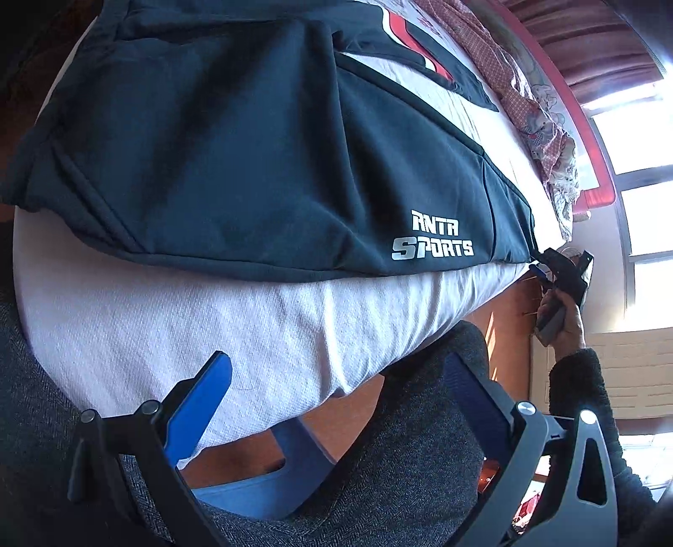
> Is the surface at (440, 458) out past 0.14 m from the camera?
yes
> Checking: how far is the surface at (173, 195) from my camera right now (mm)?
roughly 110 mm
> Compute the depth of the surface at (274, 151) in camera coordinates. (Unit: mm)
roughly 149 mm
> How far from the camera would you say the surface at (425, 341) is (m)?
roughly 0.288 m
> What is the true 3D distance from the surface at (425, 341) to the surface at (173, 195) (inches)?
roughly 11.2 in
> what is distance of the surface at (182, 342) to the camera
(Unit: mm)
roughly 128 mm
